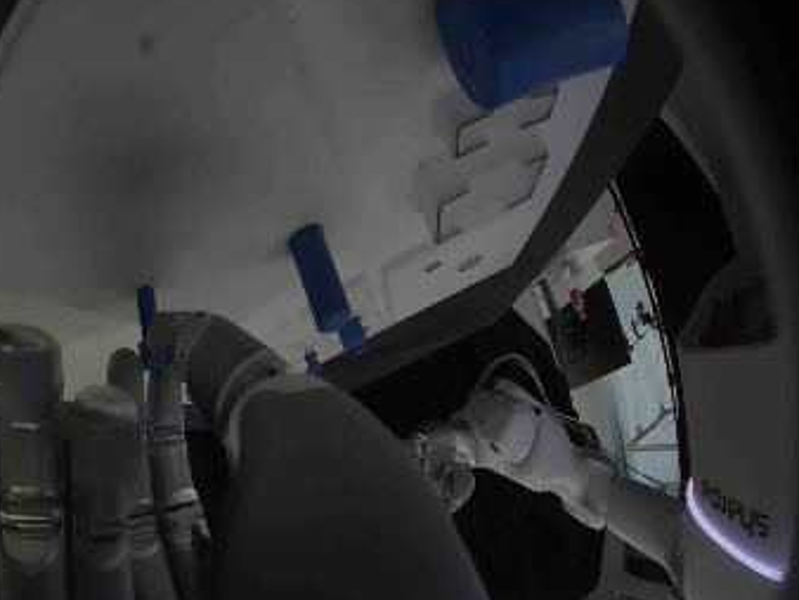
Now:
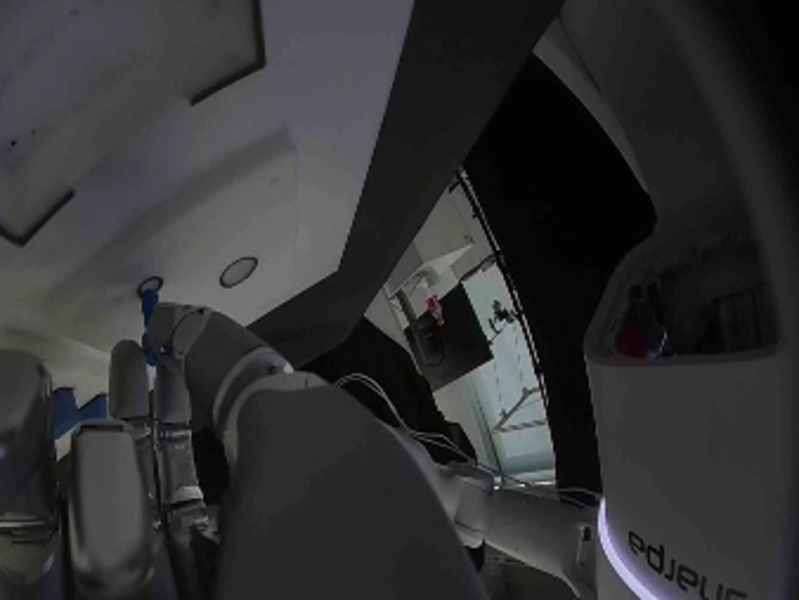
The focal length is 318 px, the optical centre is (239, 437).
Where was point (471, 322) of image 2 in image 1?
[613, 321]
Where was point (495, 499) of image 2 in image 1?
[617, 485]
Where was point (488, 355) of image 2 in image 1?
[627, 359]
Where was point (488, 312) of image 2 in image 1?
[630, 314]
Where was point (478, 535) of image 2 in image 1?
[601, 517]
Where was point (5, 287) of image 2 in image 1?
[383, 252]
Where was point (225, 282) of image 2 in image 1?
[459, 268]
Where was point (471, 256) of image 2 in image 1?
[614, 249]
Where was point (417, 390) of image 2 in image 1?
[554, 385]
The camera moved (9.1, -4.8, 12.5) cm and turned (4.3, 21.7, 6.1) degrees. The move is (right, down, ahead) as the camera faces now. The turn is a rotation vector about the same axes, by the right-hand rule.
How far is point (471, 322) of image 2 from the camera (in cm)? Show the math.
In image 1: (613, 321)
Lens distortion: too large to triangulate
Depth ≈ 128.8 cm
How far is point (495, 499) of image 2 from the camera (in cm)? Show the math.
In image 1: (617, 485)
Lens distortion: too large to triangulate
Depth ≈ 43.3 cm
